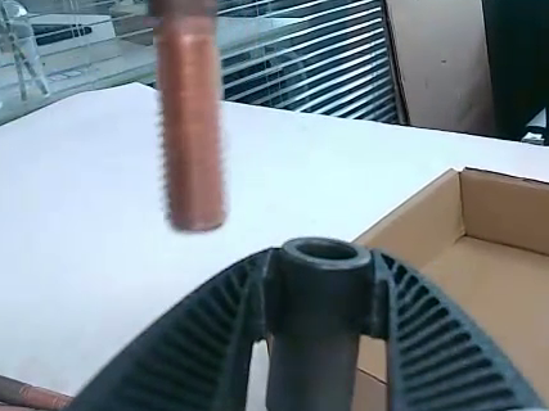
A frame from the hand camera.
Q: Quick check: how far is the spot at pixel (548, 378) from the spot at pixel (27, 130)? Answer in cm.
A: About 52.4 centimetres.
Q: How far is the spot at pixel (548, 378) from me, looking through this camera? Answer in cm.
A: About 22.9 centimetres.
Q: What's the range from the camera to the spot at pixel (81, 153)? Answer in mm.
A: About 515 millimetres.
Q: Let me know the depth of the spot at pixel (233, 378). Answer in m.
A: About 0.098 metres.
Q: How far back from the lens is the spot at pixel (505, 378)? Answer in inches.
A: About 3.6 inches.
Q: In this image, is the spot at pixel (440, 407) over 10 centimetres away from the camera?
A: No.
